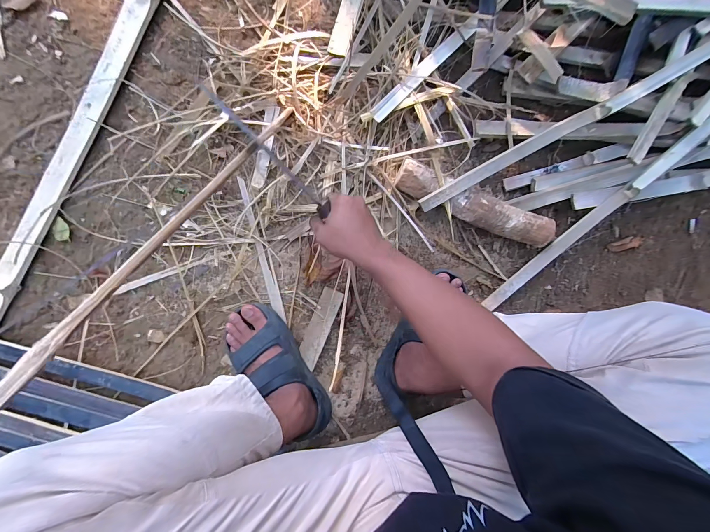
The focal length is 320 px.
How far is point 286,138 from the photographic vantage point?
1.971 feet

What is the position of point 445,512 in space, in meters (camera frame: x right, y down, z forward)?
(0.075, 0.204, 0.265)

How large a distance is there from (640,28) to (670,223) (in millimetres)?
407

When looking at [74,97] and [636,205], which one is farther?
[636,205]

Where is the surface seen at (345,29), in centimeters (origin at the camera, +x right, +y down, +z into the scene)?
(-1.5, -37.8, 51.1)

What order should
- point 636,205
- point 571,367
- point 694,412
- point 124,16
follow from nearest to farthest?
point 694,412 → point 571,367 → point 124,16 → point 636,205

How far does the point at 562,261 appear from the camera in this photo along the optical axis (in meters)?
0.683

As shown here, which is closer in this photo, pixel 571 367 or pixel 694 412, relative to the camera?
pixel 694 412

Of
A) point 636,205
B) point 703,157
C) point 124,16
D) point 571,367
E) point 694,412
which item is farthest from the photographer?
point 636,205

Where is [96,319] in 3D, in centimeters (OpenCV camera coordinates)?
(-47.8, 9.9, 59.2)

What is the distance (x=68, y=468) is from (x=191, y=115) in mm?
547

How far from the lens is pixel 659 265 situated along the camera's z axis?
2.294 ft

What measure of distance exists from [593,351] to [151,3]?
84.0 centimetres

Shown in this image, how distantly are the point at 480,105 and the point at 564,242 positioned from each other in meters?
0.317

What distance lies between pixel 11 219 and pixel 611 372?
92.7 centimetres

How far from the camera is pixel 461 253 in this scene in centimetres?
65.6

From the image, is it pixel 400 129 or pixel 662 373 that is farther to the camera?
pixel 400 129

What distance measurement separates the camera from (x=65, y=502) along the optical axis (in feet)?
0.756

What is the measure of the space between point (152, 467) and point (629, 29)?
99.4 cm

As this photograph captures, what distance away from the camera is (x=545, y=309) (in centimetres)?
68.6

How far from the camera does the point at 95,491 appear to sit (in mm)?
247

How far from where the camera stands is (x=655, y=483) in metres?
0.172

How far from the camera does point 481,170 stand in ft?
1.909
